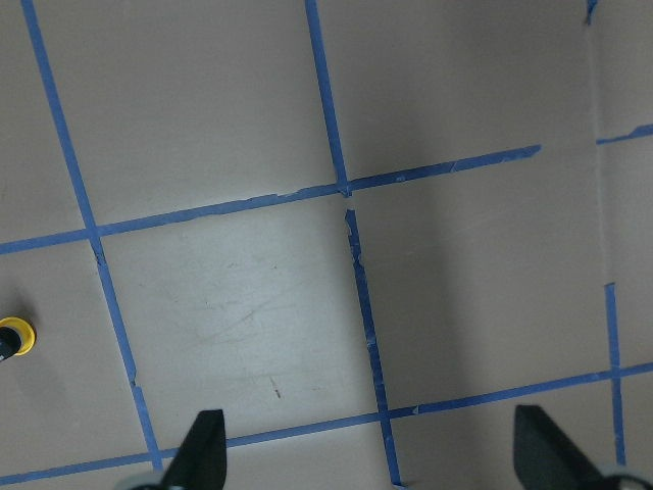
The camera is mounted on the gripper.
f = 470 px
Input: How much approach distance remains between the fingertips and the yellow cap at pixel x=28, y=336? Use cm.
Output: approx. 29 cm
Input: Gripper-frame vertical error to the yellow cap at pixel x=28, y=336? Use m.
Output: 0.06 m down
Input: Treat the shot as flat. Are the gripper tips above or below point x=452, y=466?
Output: above
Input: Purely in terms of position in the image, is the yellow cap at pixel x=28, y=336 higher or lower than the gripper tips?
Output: higher
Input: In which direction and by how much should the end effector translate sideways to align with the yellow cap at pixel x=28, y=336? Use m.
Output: 0.31 m left
